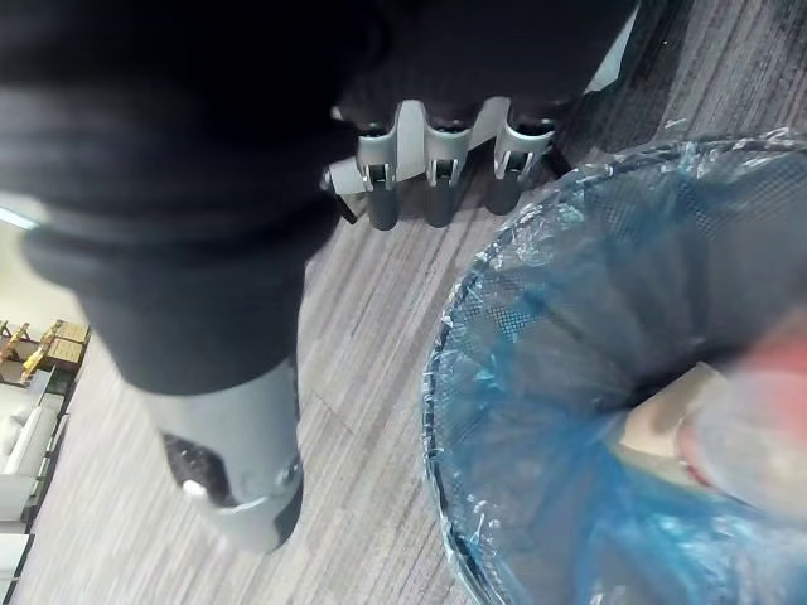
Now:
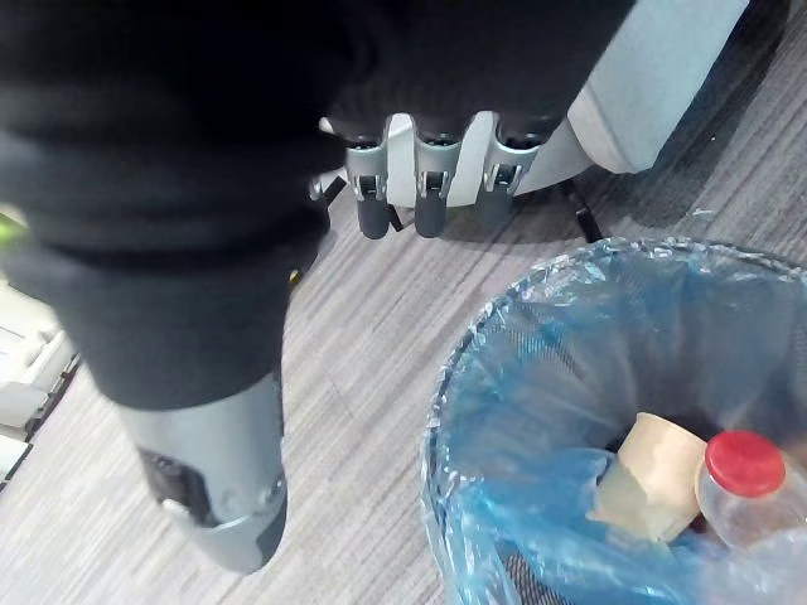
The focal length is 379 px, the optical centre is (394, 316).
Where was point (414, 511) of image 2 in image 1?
[438, 524]
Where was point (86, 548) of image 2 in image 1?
out of view
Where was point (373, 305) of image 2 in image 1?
[346, 308]
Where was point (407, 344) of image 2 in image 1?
[392, 341]
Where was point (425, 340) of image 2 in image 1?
[409, 333]
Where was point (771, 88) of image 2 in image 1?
out of view
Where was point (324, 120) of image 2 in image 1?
on the gripper
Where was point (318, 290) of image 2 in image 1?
hidden
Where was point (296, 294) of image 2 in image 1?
hidden
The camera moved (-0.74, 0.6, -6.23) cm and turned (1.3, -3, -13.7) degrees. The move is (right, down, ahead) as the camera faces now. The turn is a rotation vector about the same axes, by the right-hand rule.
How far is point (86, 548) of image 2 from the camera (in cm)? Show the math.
In image 1: out of view, so can't triangulate
Estimated depth ≈ 109.2 cm
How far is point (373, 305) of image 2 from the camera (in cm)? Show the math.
In image 1: (346, 308)
Lens distortion: small
With the camera's turn undone = (346, 308) rotated by (-1.3, 3, 13.7) degrees = (368, 308)
Disparity in x = 368 - 373 = -5 px, too small to triangulate
Estimated depth ≈ 84.5 cm
